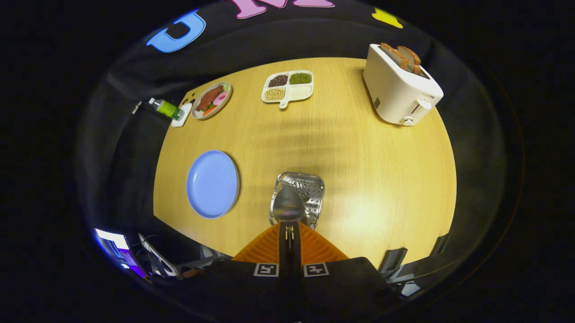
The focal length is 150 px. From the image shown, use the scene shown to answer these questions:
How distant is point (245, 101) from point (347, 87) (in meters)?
0.34

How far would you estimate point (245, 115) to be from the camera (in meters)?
0.42

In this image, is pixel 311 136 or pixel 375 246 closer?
pixel 375 246

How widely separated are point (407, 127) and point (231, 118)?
0.52m

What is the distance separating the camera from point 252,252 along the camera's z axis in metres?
0.08

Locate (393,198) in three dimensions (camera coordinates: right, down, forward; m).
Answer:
(0.211, 0.072, 0.244)

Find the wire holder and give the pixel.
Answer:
[310,193]

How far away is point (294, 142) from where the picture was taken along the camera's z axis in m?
0.34

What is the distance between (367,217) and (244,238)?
28.9cm

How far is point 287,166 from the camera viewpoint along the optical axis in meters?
0.33

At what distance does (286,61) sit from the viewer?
1.522 feet

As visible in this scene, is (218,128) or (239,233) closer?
(239,233)

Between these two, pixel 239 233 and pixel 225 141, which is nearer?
pixel 239 233

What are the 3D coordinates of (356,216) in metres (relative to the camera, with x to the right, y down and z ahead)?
(0.131, 0.113, 0.258)

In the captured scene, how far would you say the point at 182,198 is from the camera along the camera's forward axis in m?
0.41

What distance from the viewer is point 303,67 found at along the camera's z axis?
42.6 centimetres

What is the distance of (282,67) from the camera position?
45.6 centimetres

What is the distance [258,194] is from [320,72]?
19.13 inches
